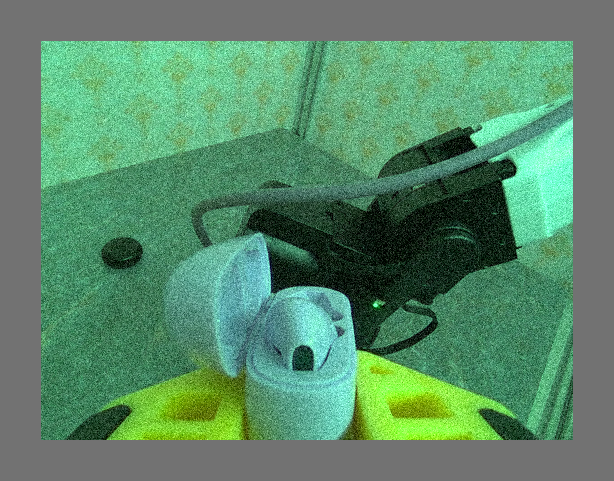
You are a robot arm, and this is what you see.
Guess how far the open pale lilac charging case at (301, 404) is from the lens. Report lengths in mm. 57 mm
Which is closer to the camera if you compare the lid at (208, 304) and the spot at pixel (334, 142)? the lid at (208, 304)
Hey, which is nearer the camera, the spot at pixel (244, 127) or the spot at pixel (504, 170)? the spot at pixel (504, 170)
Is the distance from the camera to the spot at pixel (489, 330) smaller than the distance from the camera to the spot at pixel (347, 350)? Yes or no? no
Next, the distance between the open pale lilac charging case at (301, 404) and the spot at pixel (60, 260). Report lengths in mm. 497 mm
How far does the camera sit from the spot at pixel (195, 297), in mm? 60 mm
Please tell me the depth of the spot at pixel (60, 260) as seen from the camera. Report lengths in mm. 443 mm
